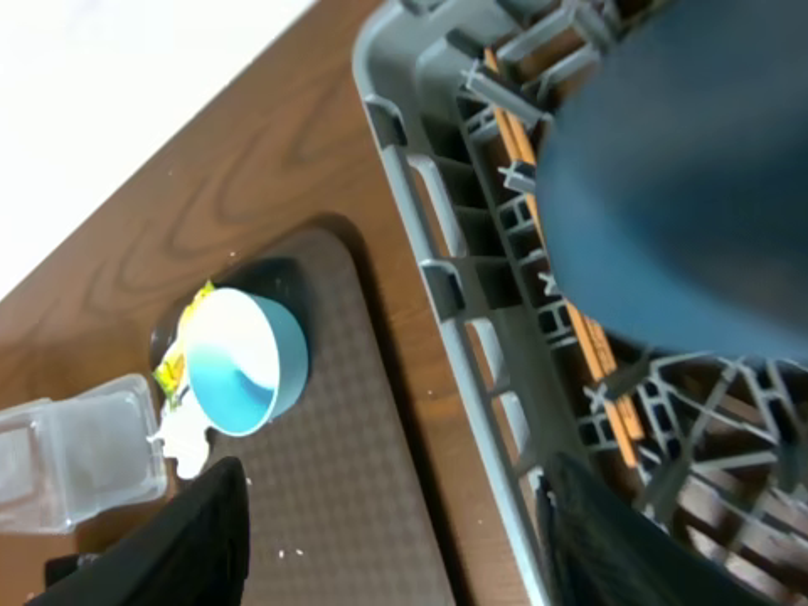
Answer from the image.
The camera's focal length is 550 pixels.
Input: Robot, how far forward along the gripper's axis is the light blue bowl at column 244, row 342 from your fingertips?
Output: I'd say 0.356 m.
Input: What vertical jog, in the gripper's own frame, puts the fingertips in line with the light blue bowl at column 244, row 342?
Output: You'd move 0.166 m down.
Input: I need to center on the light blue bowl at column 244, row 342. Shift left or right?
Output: Going by the photo, left.
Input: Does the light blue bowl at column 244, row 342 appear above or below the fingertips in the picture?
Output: The light blue bowl at column 244, row 342 appears above the fingertips in the picture.
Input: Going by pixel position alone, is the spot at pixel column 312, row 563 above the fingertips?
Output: No.
